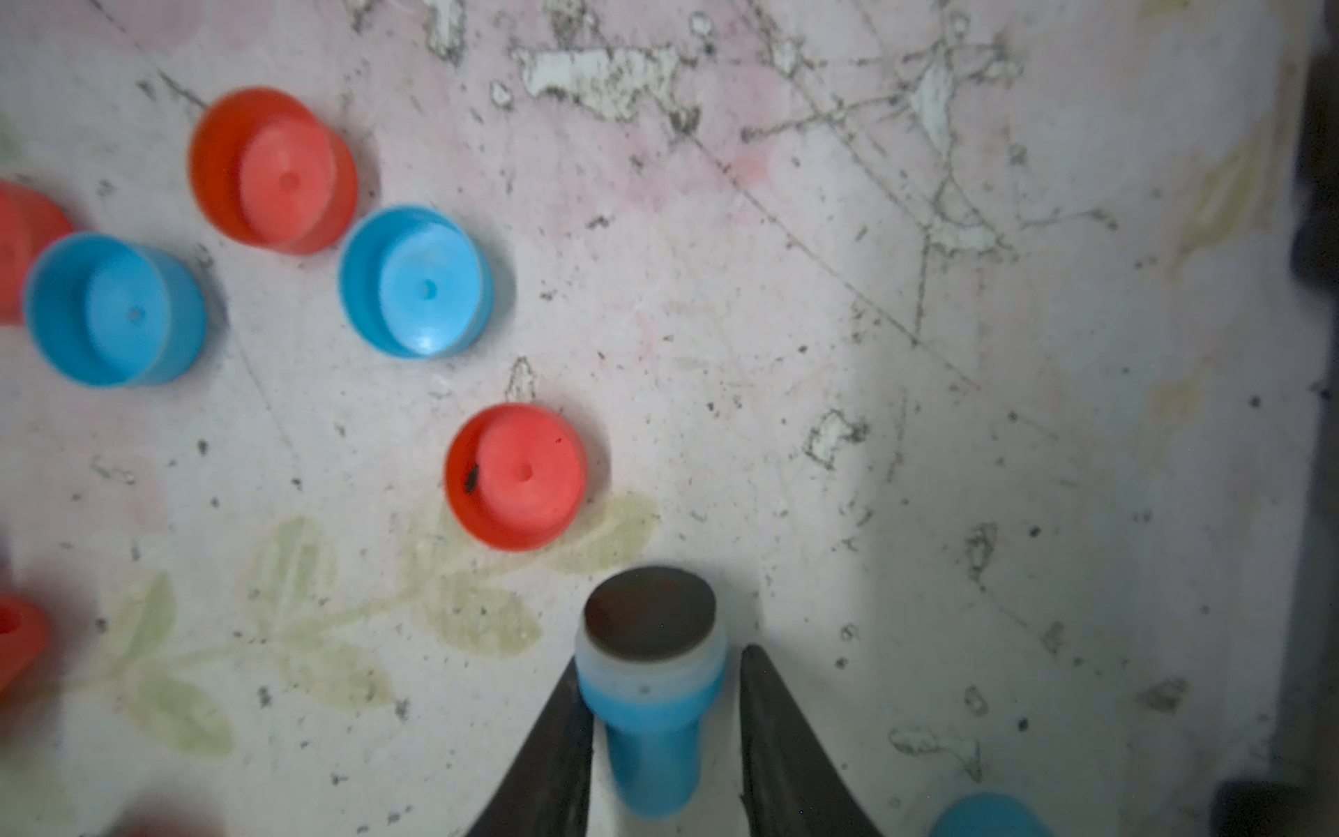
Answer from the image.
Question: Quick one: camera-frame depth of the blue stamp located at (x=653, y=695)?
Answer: about 7.4 centimetres

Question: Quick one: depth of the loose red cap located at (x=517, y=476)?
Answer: about 9.3 centimetres

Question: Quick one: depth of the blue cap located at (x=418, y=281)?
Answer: about 9.2 centimetres

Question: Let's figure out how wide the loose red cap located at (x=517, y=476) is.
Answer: about 2.7 centimetres

